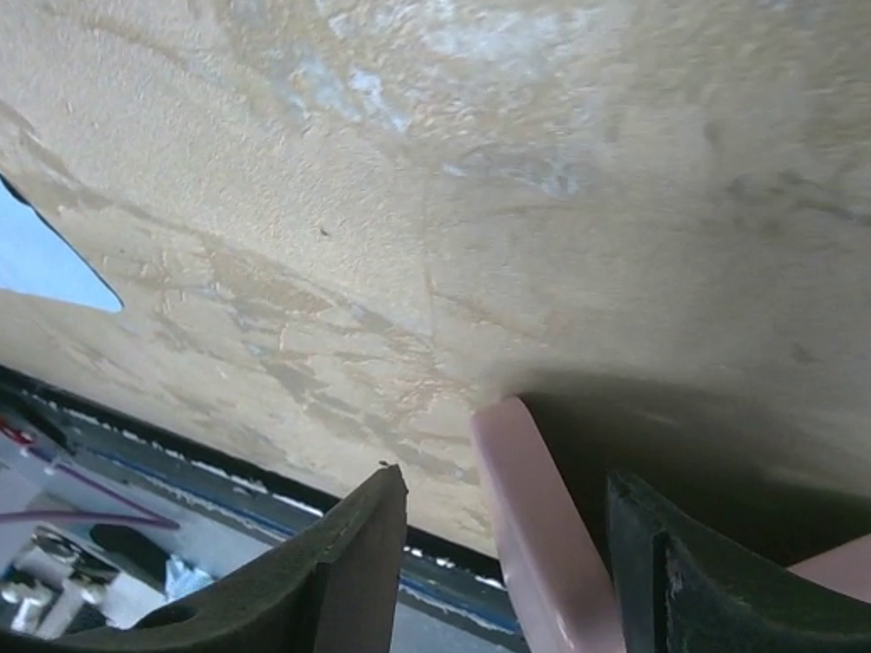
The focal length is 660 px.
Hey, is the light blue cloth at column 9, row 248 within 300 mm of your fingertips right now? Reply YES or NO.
YES

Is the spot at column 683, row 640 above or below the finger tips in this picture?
below

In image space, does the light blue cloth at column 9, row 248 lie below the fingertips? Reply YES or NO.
NO

